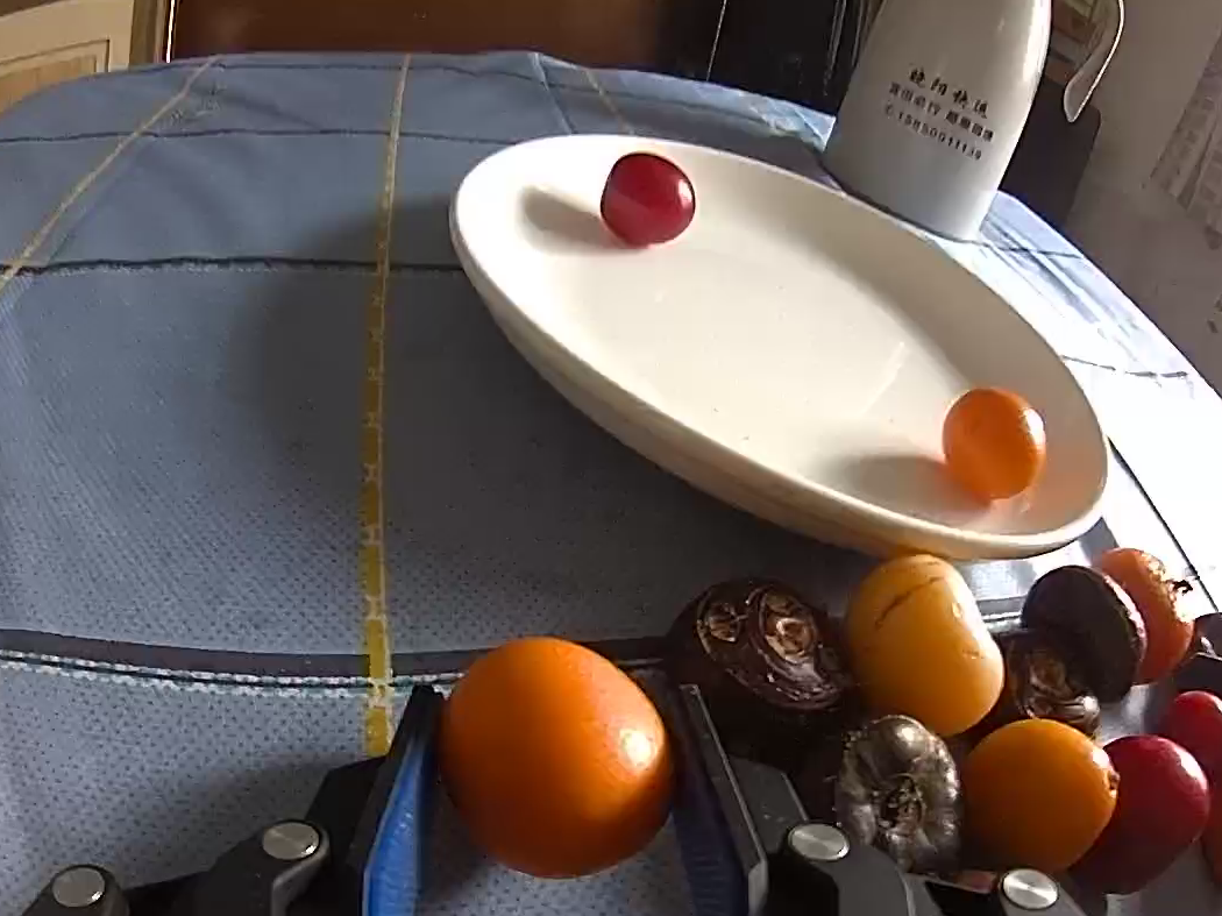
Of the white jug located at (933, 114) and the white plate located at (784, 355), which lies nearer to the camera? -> the white plate
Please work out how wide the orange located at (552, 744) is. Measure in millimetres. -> 33 mm
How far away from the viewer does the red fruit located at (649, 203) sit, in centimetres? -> 26 cm
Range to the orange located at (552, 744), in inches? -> 4 in
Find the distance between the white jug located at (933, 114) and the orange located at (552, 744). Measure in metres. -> 0.51 m
